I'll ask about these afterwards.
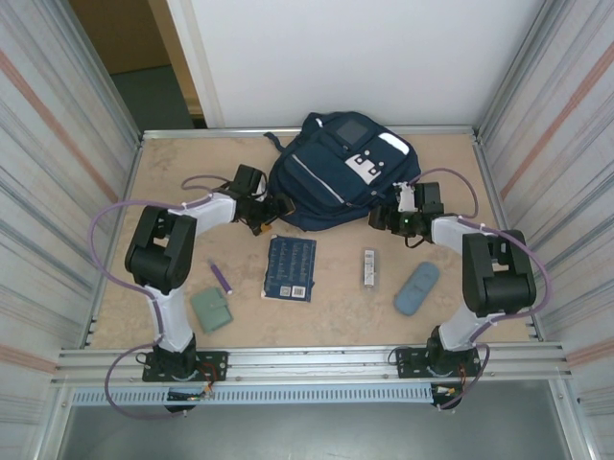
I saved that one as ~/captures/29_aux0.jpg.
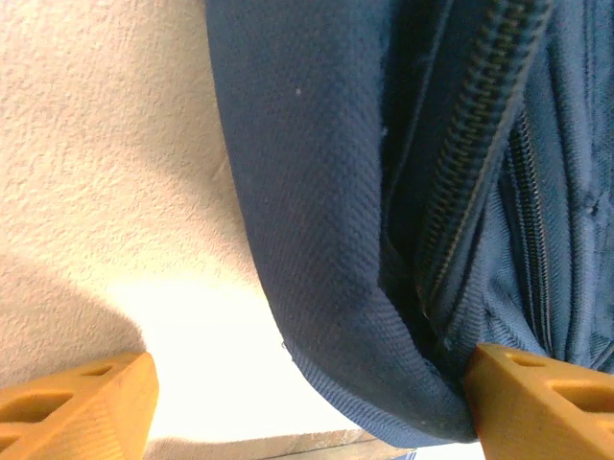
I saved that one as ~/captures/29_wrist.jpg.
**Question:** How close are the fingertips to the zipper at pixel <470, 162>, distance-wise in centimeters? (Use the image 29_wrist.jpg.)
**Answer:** 6.1 centimetres

